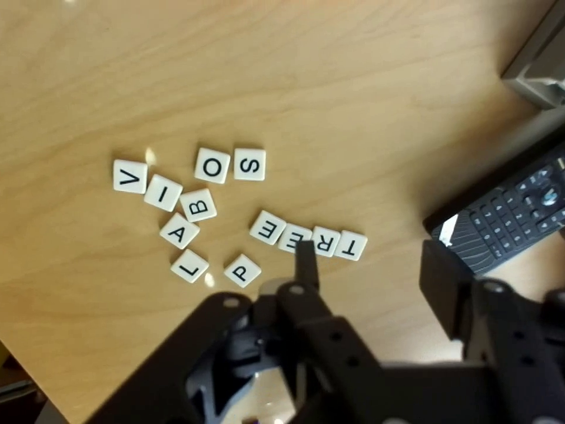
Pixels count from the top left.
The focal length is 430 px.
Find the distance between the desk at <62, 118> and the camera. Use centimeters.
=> Its depth is about 24.5 cm.
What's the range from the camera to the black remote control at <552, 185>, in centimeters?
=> Maybe 25.6 cm.
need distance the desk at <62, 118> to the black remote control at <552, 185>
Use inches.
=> I'd say 11.4 in.
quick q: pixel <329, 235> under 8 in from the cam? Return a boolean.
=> false
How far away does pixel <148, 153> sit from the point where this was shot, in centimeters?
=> That's 25.8 cm.
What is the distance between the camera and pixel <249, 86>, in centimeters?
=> It's 24.6 cm away.
